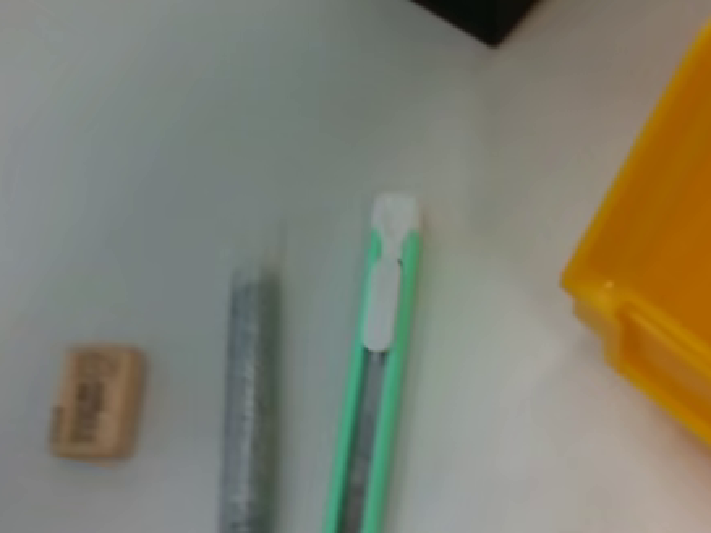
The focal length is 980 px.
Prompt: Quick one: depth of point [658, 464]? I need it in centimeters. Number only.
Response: 26.7

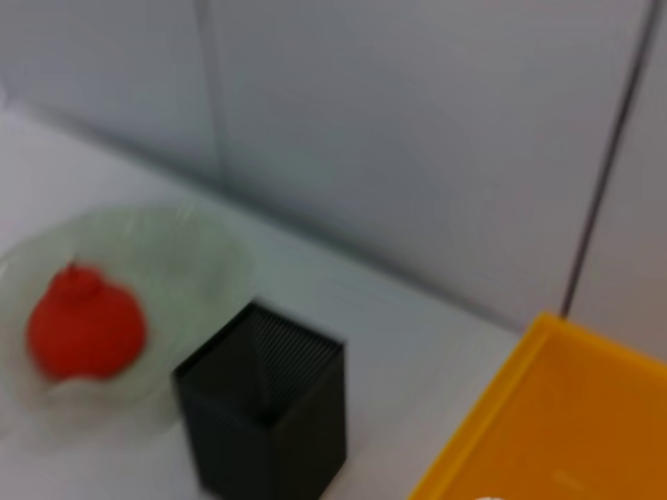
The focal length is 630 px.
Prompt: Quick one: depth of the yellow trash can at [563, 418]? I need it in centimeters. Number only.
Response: 44.3

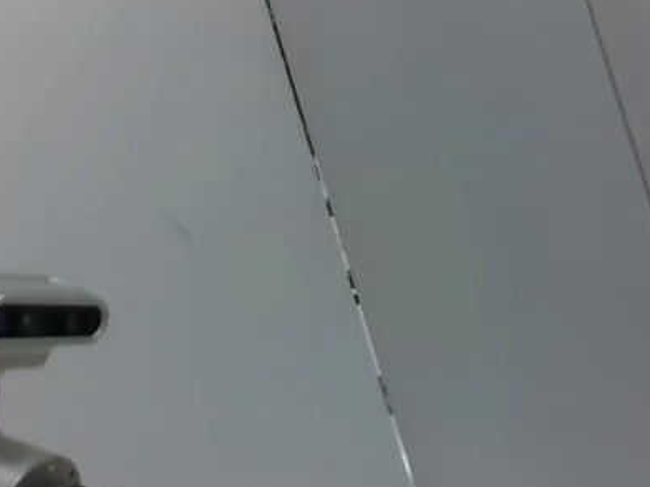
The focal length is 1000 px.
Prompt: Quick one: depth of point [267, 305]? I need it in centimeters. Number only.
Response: 102.4

